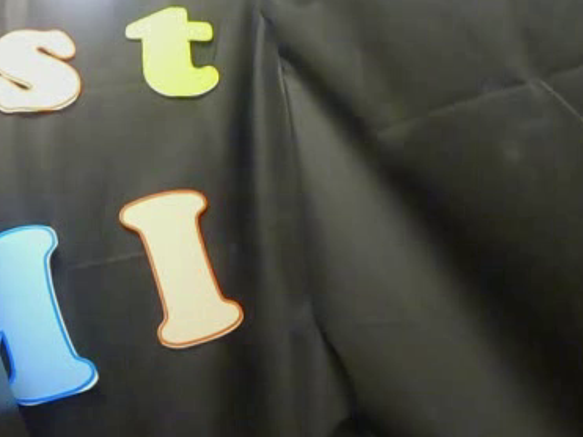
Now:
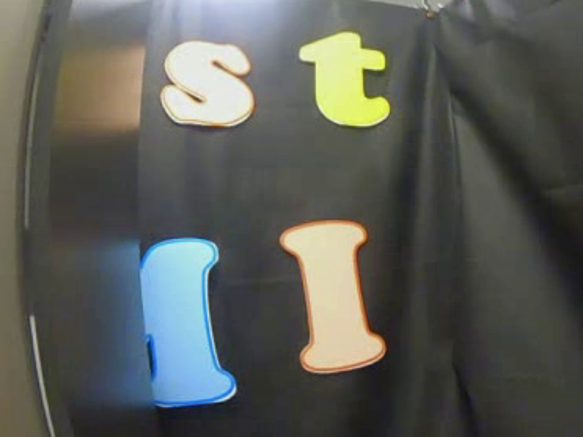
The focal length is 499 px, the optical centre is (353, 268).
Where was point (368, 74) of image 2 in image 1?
[195, 45]
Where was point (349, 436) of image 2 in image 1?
[223, 409]
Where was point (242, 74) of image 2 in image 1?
[68, 58]
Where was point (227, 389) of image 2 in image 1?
[88, 377]
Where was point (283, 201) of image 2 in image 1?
[118, 179]
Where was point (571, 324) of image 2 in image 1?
[421, 262]
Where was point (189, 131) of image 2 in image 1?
[17, 119]
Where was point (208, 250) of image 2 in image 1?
[46, 237]
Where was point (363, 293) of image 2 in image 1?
[211, 260]
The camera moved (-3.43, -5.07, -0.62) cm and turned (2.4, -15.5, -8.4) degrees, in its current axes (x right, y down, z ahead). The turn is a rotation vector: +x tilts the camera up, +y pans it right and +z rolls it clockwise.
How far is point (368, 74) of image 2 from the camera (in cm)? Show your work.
Same point in image 1: (195, 45)
Lens distortion: too large to triangulate
Depth by eye ~ 111.0 cm
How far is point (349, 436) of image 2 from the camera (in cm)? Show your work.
Same point in image 1: (223, 409)
Lens distortion: too large to triangulate
Depth by eye ~ 91.0 cm
